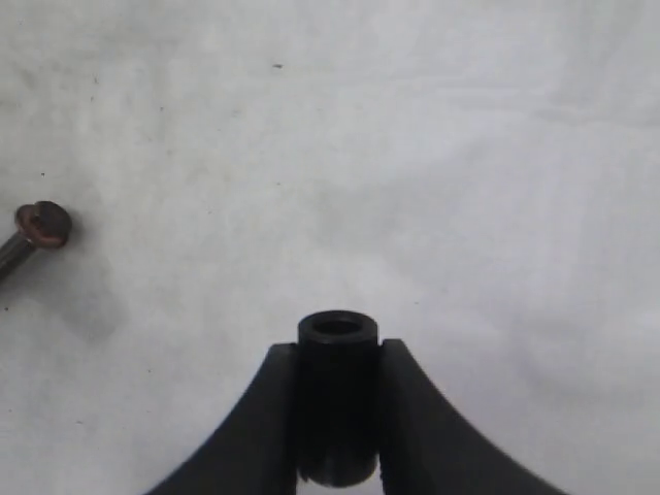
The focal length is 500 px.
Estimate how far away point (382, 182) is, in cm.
18.3
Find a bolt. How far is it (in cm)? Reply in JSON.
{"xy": [44, 224], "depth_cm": 18.5}
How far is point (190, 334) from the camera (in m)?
0.197
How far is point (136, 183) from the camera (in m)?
0.192
